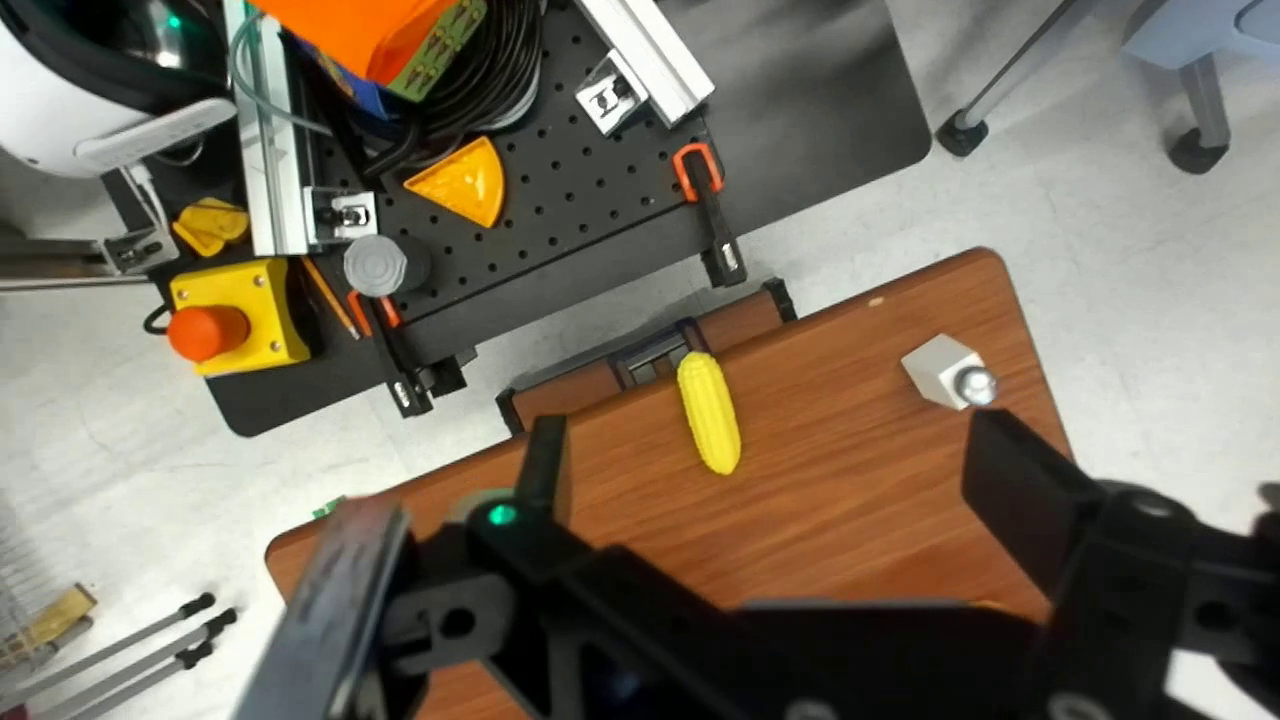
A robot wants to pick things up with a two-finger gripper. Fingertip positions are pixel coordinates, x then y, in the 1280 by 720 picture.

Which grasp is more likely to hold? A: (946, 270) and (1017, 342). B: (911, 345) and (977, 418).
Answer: B

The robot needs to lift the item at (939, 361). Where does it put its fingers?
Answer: [[933, 415], [975, 335]]

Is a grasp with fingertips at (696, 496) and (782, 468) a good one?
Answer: No

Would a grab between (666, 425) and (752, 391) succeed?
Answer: Yes

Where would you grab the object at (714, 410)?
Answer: [[675, 419], [744, 399]]

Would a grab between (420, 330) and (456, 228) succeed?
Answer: No

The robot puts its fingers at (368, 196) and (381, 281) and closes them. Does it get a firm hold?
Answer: No

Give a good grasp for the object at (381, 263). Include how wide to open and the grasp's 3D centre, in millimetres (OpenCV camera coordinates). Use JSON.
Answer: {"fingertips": [[385, 221], [394, 306]], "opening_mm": 61, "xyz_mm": [-182, -71, 528]}

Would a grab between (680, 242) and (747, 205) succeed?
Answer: Yes

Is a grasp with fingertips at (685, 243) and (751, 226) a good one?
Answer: Yes

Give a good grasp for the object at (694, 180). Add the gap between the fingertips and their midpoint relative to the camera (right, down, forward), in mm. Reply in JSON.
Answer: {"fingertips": [[692, 221], [731, 204]], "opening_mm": 32, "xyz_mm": [52, -112, 548]}

